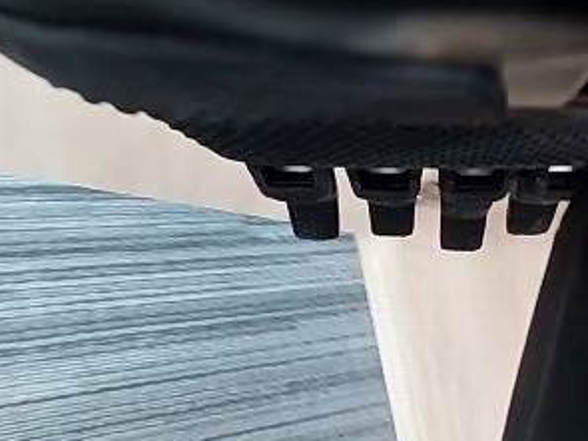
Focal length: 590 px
### If I'm looking through this camera, how far away is the point at [24, 208]? In inches, please. Round it. Answer in a sentence.
That's 25 inches.

### In this image, is the point at [419, 262] over 40 inches away from the camera?
No.

### Does the point at [547, 128] or the point at [323, 160] sit farther from the camera? Answer in a sentence.
The point at [323, 160] is farther.

### Quick one: the point at [264, 134] nearer the lens than the point at [194, 324]?
Yes.

